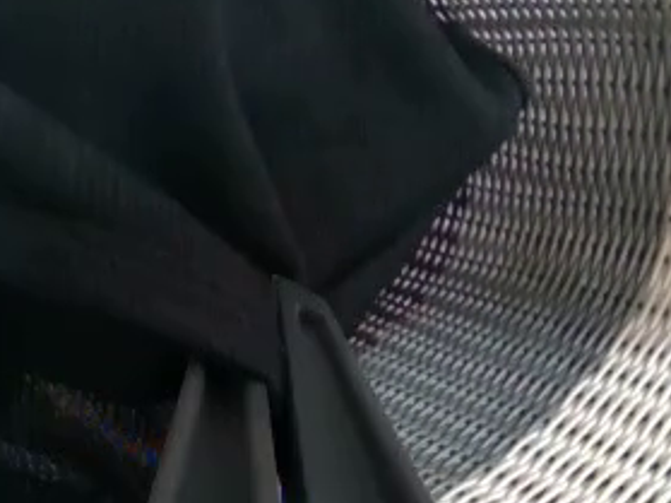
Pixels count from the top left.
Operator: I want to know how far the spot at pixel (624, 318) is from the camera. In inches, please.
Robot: 24.3 in
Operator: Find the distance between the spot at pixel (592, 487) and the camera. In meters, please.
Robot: 0.492 m
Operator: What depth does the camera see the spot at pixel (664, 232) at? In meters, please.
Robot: 0.604 m
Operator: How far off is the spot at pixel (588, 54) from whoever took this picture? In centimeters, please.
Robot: 56.3 cm
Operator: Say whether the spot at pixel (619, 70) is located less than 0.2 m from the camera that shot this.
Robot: No
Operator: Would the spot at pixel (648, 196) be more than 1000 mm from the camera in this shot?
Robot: No
